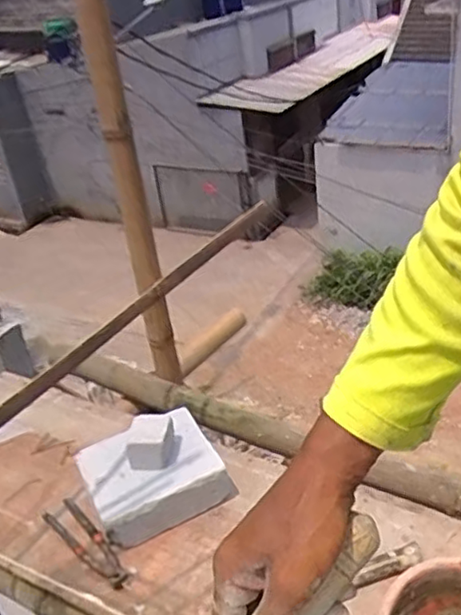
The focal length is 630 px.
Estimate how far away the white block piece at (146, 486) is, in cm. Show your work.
Edges: (96, 515), (219, 454)
True size across the view ~ 24.1 cm
Apparent size = sqrt((219 - 96)**2 + (515 - 454)**2) = 137 px
Distance from the camera = focal length * true size / apparent size = 630 * 24.1 / 137 = 110.8 cm
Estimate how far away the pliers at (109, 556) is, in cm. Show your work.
Edges: (62, 501), (128, 579)
True size across the view ~ 16.7 cm
Apparent size = sqrt((128 - 62)**2 + (579 - 501)**2) = 102 px
Distance from the camera = focal length * true size / apparent size = 630 * 16.7 / 102 = 103.1 cm
